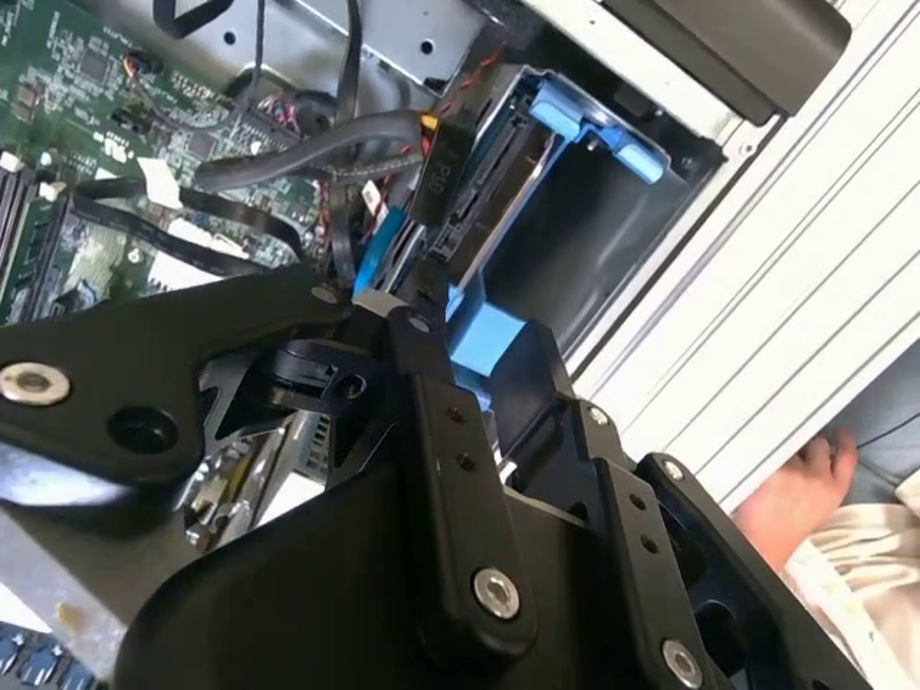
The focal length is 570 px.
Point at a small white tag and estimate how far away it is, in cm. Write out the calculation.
Pixel: (161, 180)
Edge pixels: (153, 158), (168, 208)
Apparent size = sqrt((168 - 153)**2 + (208 - 158)**2) = 52 px
True size ~ 1.9 cm
Distance from the camera = focal length * true size / apparent size = 570 * 1.9 / 52 = 20.8 cm
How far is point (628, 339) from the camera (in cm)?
39.6
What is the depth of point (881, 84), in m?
0.33
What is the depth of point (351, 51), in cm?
21.4
